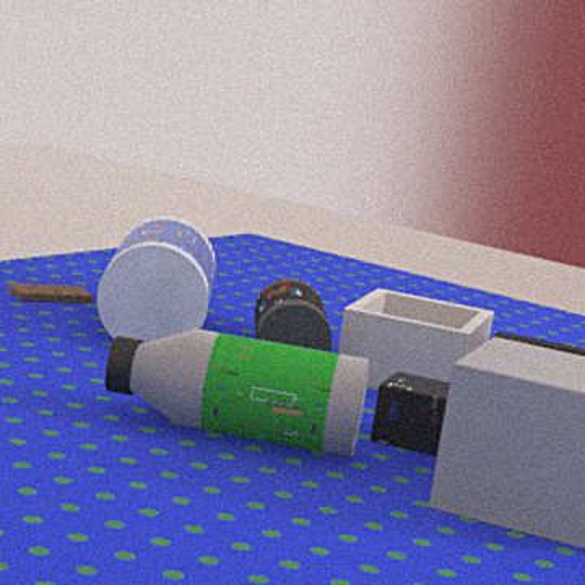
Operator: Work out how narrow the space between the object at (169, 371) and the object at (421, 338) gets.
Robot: 12.3 cm
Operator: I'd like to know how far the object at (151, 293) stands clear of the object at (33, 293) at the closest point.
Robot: 2.1 cm
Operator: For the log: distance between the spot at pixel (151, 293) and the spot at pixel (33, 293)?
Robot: 13.4 cm
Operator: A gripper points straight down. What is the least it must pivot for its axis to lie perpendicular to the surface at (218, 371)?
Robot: 62 degrees
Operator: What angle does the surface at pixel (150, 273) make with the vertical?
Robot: 0 degrees
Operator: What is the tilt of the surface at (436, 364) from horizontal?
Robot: 90 degrees
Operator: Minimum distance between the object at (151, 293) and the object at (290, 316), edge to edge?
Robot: 3.0 cm
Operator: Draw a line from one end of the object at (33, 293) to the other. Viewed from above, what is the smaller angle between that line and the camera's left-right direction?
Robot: 27 degrees
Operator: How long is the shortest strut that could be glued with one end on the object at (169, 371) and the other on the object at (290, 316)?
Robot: 10.6 cm
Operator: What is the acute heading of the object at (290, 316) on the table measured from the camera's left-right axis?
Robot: 87 degrees
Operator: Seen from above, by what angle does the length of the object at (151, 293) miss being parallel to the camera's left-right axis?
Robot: 89 degrees
